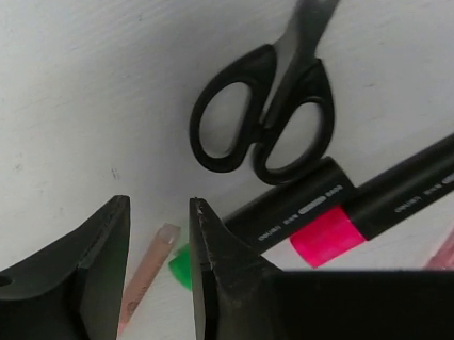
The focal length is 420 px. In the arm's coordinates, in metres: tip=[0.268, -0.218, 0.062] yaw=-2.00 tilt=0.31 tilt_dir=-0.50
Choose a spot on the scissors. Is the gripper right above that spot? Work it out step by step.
Scissors: pixel (305, 85)
Spot straight below the gripper: (160, 131)
Gap right in the image ≈ 0.062 m
Gap up in the image ≈ 0.025 m
Image right, in the arm's axes = (cos(yaw), sin(yaw)) = (cos(-2.00), sin(-2.00)) = (-0.416, -0.909)
Image up, in the arm's axes = (-sin(yaw), cos(yaw)) = (0.909, -0.416)
Move = gap right · image right + gap up · image up = 0.062 · (-0.416, -0.909) + 0.025 · (0.909, -0.416) = (-0.003, -0.067) m
Goal = tip + move = (0.268, -0.218) + (-0.003, -0.067) = (0.265, -0.285) m
Distance to move = √((-0.003)² + (-0.067)²) = 0.067 m
Lined up (within 0.02 m)? 0.067 ≥ 0.02, so no
